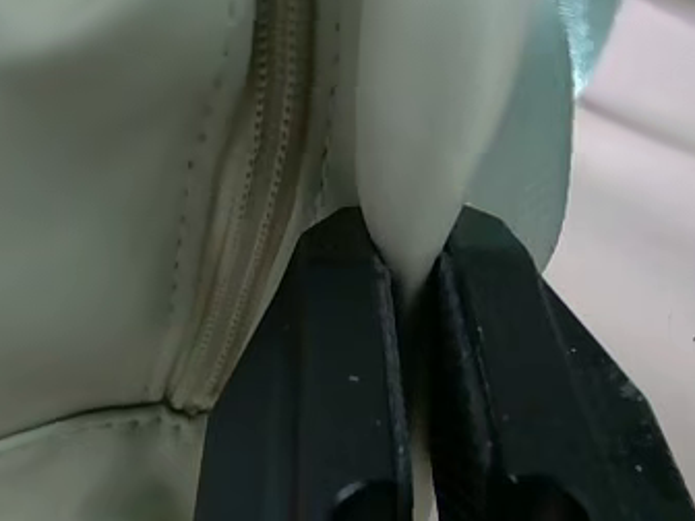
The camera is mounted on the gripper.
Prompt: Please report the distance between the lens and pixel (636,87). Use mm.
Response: 327 millimetres.

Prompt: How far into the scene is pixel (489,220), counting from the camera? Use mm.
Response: 79 millimetres.

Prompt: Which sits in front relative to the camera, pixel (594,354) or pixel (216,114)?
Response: Pixel (594,354).

